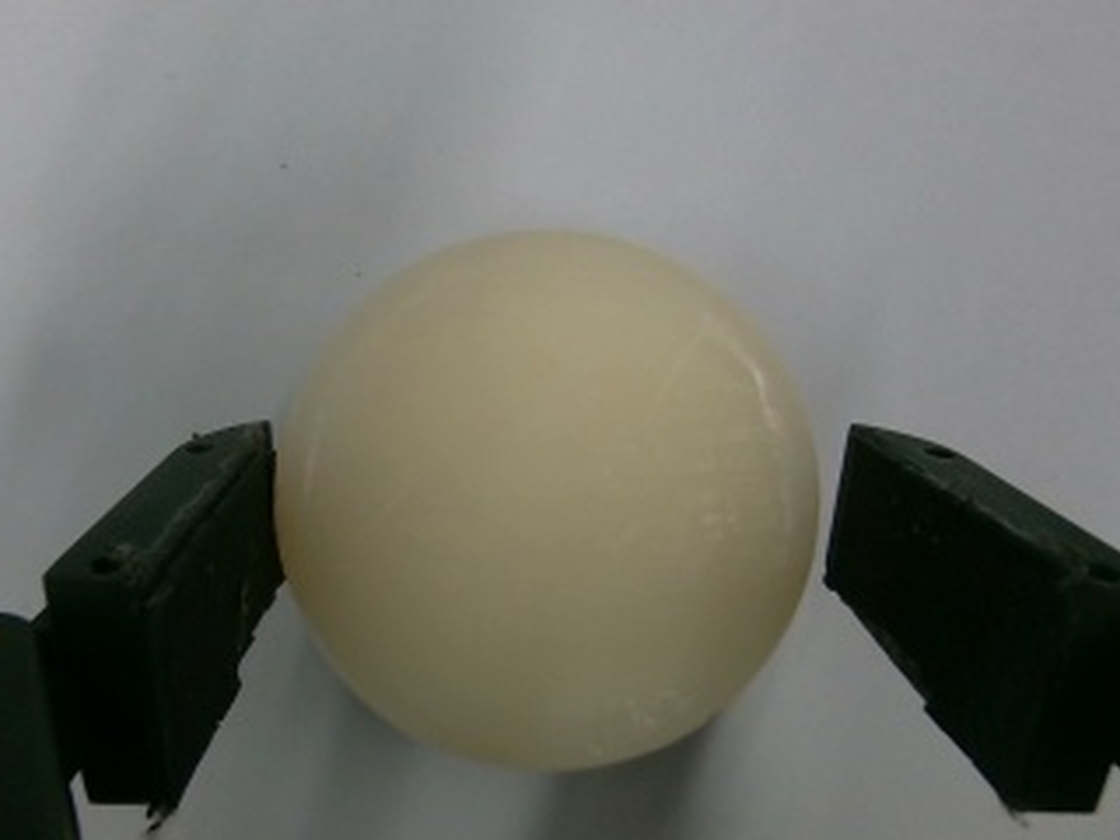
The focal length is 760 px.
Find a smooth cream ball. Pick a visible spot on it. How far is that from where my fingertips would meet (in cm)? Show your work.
Where the fingertips would meet: pixel (555, 470), depth ≈ 11.4 cm
Smooth cream ball: pixel (547, 491), depth ≈ 8.9 cm
Forward = object depth - fingertip depth = 8.9 - 11.4 = -2.5 cm
Right of the fingertips ≈ -0.3 cm
Down from the fingertips ≈ 0.1 cm
Distance = sqrt(forward^2 + right^2 + down^2) = sqrt((-2.5)^2 + (-0.3)^2 + 0.1^2) = 2.5 cm
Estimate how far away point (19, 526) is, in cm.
12.3
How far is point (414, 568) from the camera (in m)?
0.091
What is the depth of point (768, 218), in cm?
12.4
